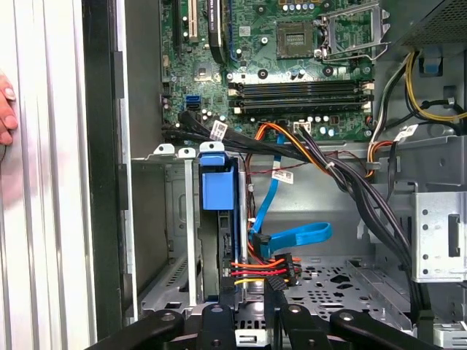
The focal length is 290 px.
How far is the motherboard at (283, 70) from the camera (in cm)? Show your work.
True size ~ 24.6 cm
Endpoints: (163, 70), (373, 70)
Apparent size = 373 - 163 = 210 px
Distance = focal length * true size / apparent size = 290 * 24.6 / 210 = 34.0 cm
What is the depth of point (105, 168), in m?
0.193
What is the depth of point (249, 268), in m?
0.207
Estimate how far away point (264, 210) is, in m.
0.297
